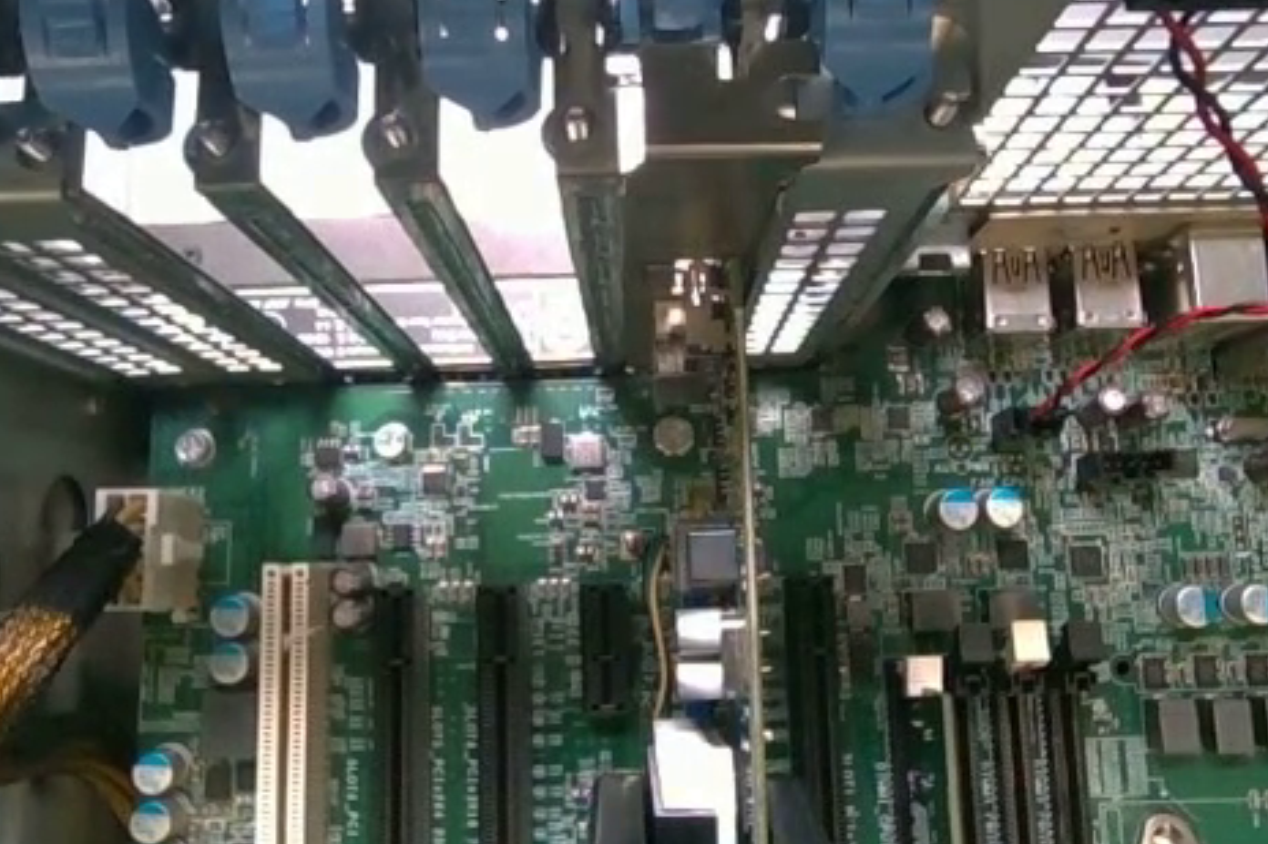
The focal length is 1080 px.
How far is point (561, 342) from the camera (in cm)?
21.4
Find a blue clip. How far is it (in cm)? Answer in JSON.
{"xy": [88, 23], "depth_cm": 10.7}
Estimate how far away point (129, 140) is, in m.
0.117
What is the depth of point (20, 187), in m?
0.121
